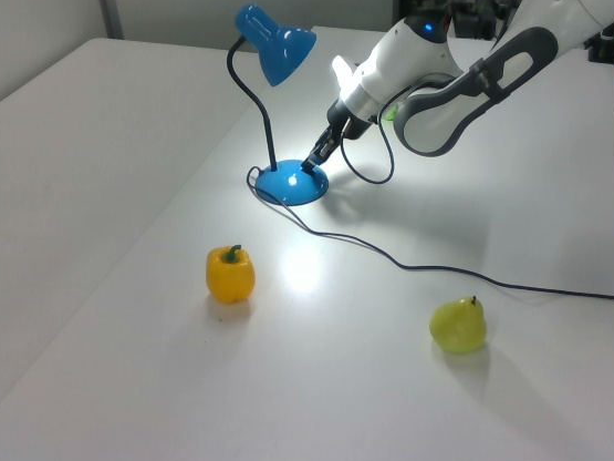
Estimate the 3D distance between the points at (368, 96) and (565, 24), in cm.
31.3
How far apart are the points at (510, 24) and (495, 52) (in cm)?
4.5
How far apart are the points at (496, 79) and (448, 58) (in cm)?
12.5
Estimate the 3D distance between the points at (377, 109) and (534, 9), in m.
0.289
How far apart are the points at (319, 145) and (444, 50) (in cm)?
29.0
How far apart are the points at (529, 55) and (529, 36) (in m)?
0.026
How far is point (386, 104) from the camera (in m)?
1.093
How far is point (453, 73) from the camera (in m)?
1.047
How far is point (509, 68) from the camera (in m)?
0.924
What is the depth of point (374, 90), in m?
1.073
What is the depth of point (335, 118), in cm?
114.1
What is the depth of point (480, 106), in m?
0.961
